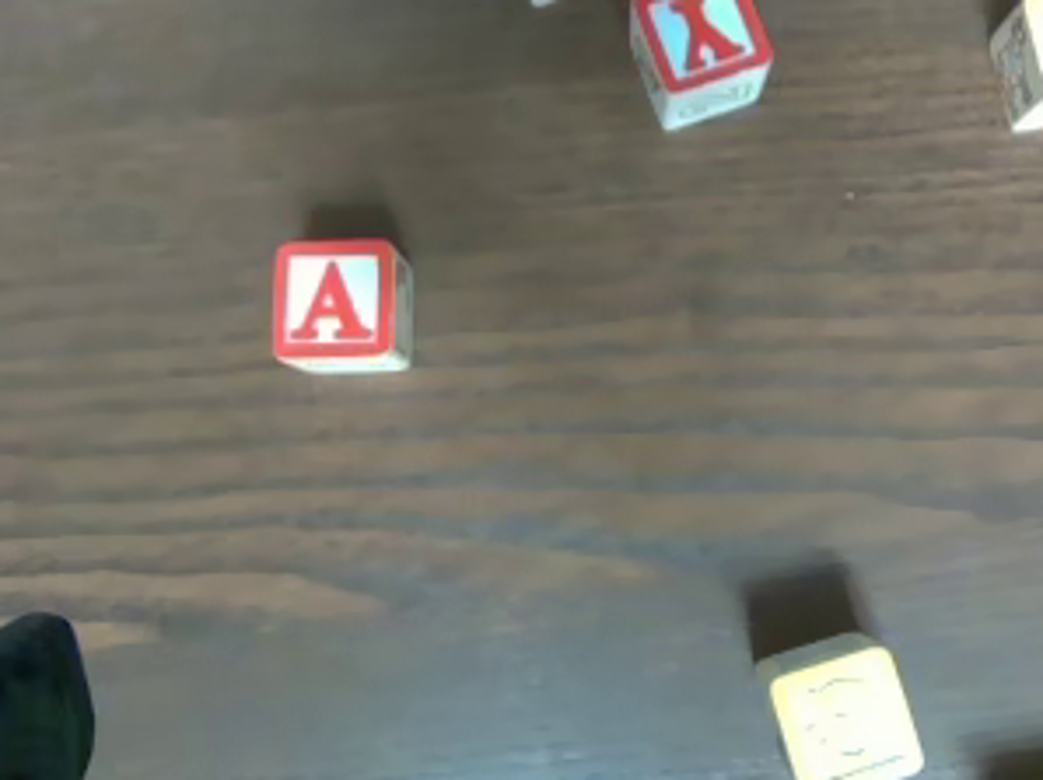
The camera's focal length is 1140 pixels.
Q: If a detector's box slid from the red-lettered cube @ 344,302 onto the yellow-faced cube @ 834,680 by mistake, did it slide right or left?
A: right
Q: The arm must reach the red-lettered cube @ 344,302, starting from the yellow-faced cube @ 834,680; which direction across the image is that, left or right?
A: left
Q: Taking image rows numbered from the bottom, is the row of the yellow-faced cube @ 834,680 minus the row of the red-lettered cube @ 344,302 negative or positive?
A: negative
